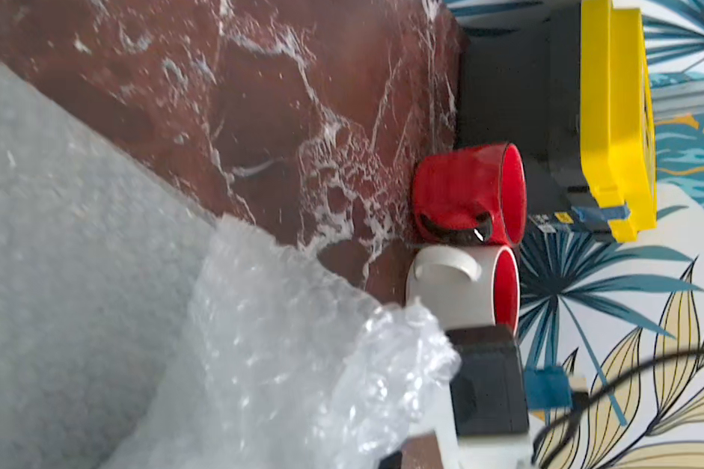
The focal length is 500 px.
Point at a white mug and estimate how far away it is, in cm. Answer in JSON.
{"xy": [461, 279], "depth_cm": 42.4}
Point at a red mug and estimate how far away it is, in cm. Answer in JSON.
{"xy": [471, 194], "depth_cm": 43.2}
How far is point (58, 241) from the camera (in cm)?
20.5
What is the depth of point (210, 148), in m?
0.27
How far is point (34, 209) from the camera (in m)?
0.20
